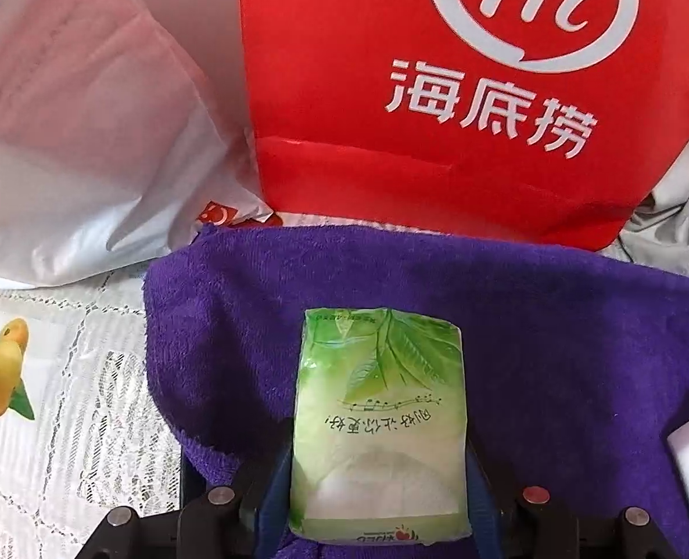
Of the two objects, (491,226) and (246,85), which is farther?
(491,226)

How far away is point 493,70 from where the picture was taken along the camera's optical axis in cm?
12.0

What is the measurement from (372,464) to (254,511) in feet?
0.116

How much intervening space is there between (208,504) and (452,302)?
0.136 metres

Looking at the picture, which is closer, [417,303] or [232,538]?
[232,538]

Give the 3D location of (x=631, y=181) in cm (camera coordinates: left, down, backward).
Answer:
(-15.2, -6.1, -14.3)

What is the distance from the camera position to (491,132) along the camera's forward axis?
0.145 metres

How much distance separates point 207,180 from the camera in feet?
0.600

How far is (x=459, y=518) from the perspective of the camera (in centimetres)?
7.9

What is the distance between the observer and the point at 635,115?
0.113m

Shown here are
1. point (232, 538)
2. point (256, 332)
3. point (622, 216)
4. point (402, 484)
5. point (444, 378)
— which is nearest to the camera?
point (232, 538)

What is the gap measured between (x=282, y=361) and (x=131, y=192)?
0.108 meters

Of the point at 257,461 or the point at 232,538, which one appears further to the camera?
the point at 257,461

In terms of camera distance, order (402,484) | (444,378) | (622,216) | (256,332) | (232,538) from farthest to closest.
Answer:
(622,216), (256,332), (444,378), (402,484), (232,538)

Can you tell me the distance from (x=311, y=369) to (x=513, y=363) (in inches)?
4.21

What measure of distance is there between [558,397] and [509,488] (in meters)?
0.104

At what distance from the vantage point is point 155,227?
0.163 metres

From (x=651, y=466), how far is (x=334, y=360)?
192 mm

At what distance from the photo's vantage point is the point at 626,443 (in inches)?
5.24

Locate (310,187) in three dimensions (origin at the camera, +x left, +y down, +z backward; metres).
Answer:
(0.019, -0.051, -0.194)

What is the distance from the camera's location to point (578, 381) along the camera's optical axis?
154 millimetres

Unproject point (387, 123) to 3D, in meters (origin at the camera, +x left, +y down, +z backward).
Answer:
(-0.018, -0.073, -0.153)

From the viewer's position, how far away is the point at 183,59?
0.139 m
